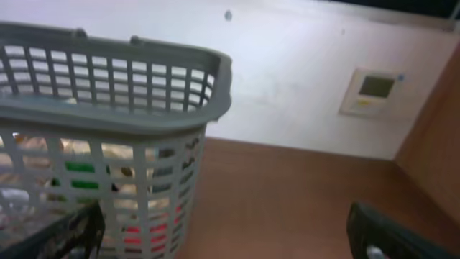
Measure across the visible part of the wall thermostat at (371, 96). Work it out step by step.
Actual span ≈ 12.3 cm
Opposite edges: (369, 115), (374, 70)
Apparent span = sqrt((374 - 369)^2 + (115 - 70)^2) = 45 px
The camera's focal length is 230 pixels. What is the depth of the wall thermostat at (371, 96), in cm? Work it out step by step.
Distance = focal length * actual span / apparent span = 230 * 12.3 / 45 = 62.9 cm
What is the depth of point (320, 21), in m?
0.533
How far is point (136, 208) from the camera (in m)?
0.244
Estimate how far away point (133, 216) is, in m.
0.260
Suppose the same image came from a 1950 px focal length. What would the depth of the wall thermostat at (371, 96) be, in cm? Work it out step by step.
Distance = focal length * actual span / apparent span = 1950 * 12.3 / 45 = 533.0 cm
